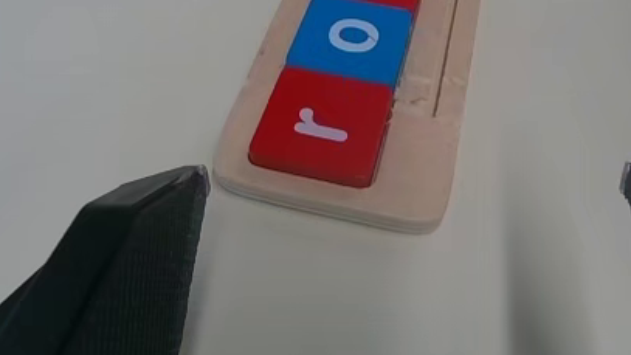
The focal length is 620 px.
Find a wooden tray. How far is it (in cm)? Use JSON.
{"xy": [406, 197], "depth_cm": 16.3}
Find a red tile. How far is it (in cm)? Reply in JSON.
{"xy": [324, 123], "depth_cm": 16.9}
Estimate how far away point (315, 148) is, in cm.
16.4
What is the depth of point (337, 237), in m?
0.160
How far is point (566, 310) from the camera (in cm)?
15.0
